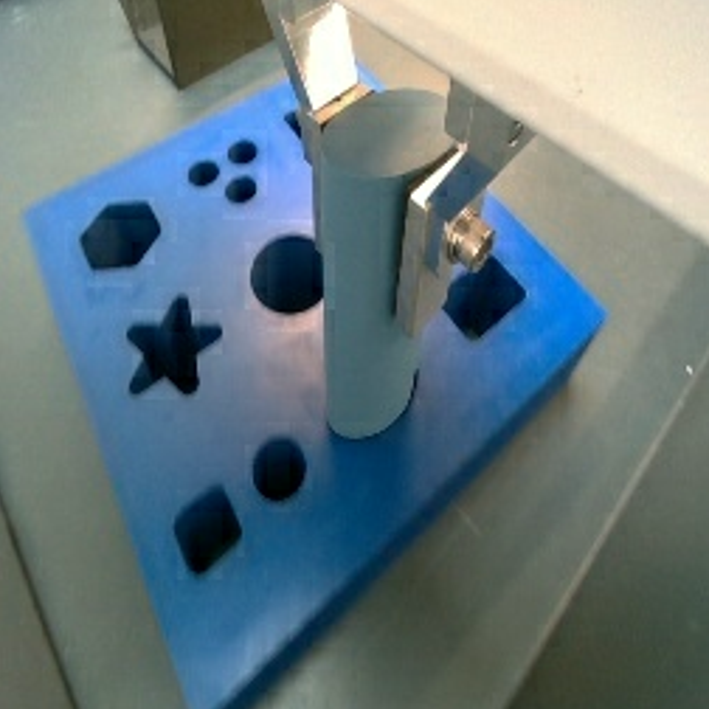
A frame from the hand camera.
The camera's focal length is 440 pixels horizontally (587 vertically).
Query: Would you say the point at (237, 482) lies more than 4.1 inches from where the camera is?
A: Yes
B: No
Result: A
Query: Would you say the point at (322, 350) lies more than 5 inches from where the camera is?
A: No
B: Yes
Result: B
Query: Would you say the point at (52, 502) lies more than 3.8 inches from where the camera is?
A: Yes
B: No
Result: A
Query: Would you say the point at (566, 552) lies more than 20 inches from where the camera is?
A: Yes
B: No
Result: B
